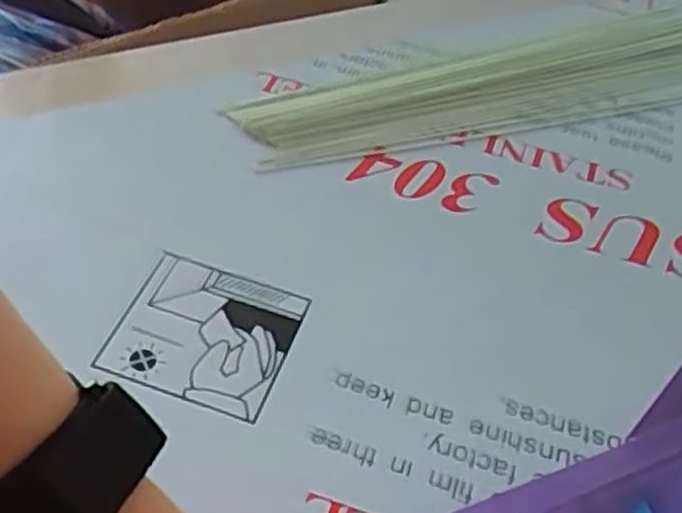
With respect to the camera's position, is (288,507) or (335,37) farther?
(335,37)

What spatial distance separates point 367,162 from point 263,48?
14.9 centimetres

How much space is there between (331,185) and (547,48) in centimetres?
24.3

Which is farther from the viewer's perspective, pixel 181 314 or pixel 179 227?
pixel 179 227

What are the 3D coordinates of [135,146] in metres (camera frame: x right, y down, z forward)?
(-0.139, -0.074, 0.549)

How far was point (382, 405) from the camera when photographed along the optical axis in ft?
1.355

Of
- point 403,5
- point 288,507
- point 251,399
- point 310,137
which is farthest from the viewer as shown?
point 403,5

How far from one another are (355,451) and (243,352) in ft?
0.274

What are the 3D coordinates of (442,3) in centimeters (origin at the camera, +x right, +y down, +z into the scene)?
(8.6, -21.3, 70.6)

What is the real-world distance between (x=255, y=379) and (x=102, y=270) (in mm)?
181

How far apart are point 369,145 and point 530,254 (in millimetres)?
135

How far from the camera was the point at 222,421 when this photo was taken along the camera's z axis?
0.399 m

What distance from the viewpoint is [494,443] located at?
40.3 centimetres

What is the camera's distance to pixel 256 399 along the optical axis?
409mm

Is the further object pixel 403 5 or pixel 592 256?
pixel 403 5

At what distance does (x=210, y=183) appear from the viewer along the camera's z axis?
545mm

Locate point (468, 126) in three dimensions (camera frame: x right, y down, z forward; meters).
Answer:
(0.091, -0.093, 0.591)

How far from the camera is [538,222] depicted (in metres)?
0.526

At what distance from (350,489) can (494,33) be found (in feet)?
1.417

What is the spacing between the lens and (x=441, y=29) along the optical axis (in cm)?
67.6

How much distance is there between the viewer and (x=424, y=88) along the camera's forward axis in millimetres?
614

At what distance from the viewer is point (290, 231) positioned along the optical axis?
1.749ft

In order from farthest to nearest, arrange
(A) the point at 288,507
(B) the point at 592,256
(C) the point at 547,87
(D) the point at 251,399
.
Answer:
(C) the point at 547,87 → (B) the point at 592,256 → (D) the point at 251,399 → (A) the point at 288,507
